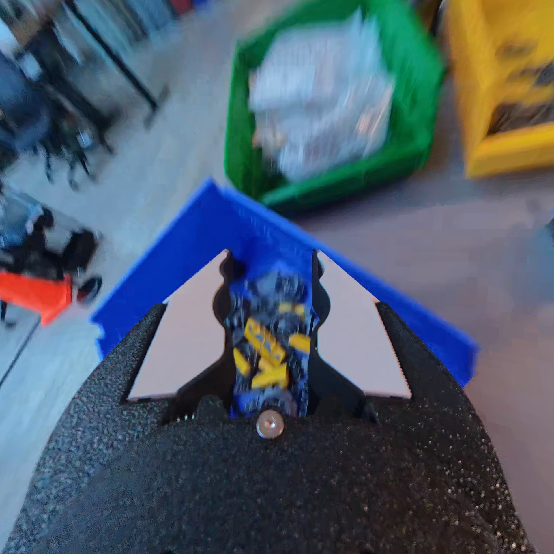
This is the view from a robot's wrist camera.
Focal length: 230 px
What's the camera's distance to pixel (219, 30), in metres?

2.783 m

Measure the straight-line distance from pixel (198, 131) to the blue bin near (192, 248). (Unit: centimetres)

222.9 cm

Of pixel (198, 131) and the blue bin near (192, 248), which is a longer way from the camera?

pixel (198, 131)

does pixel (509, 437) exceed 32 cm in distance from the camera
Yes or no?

no

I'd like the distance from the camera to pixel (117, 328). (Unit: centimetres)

27.9 cm

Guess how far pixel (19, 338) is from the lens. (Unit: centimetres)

194.8 cm

